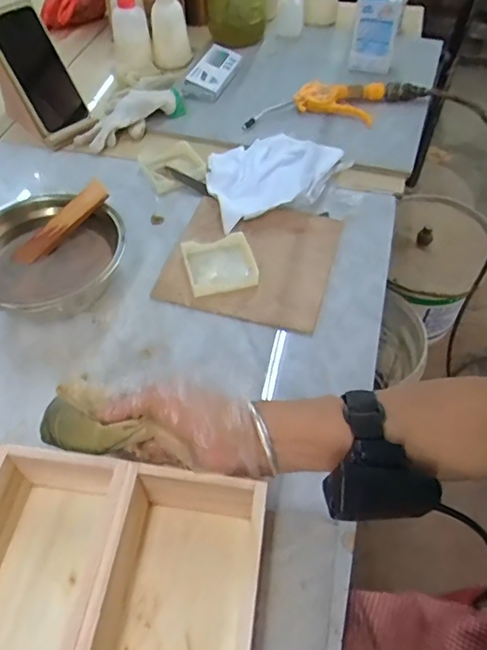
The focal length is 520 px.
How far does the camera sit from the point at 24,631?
0.36 metres

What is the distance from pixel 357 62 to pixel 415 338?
0.60 metres

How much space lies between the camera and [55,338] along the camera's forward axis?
52.7cm

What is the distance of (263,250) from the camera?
1.970 feet

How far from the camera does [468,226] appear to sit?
1.30 m

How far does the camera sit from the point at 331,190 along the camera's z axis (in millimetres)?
676

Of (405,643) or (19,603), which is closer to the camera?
(19,603)

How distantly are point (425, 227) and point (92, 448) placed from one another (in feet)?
3.62

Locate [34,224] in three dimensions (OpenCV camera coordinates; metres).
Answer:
(-0.233, -0.112, 0.562)

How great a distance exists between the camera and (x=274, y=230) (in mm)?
629

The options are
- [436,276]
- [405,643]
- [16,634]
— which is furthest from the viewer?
[436,276]

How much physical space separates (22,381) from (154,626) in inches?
10.10

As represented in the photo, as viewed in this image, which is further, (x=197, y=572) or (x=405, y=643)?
(x=405, y=643)

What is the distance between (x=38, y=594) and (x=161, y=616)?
0.09 meters

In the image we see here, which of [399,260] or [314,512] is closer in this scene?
[314,512]

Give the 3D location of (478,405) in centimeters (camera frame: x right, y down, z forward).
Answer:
(15.8, 5.4, 36.0)

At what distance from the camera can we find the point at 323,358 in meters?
0.52

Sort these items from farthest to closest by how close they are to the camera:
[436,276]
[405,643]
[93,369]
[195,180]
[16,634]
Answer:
[436,276], [195,180], [93,369], [405,643], [16,634]

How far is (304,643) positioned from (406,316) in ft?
3.06

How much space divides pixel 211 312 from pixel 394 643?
0.34 m

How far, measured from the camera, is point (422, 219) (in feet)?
4.26

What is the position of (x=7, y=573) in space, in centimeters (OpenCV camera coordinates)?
(-18.0, 18.9, 38.5)

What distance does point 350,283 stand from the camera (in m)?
0.58
